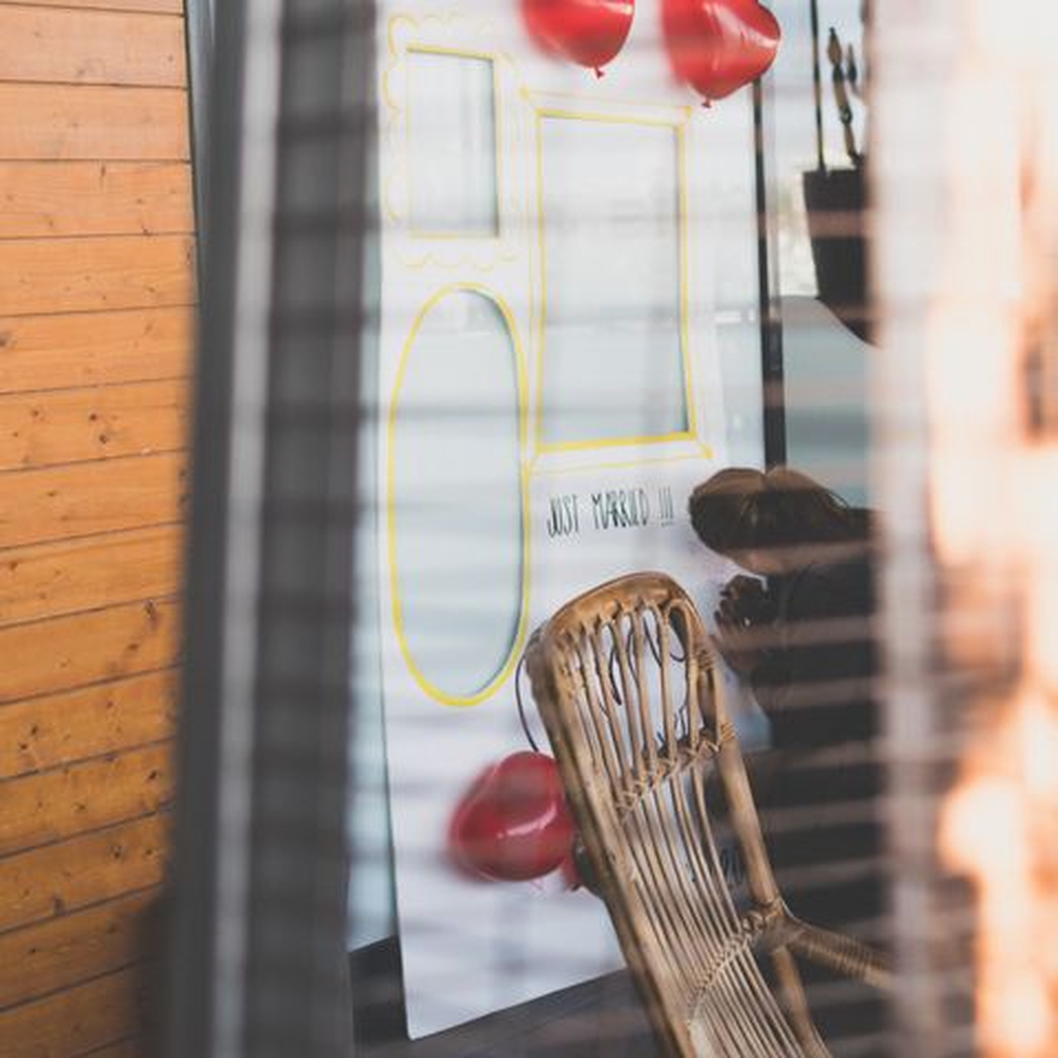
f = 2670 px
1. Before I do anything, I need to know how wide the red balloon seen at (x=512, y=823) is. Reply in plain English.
It measures about 0.23 meters.
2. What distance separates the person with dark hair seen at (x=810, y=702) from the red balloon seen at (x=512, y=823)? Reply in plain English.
My estimate is 0.63 meters.
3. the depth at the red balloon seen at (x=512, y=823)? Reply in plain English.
I'd say 4.35 meters.
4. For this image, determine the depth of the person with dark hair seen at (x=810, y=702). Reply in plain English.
About 3.99 meters.
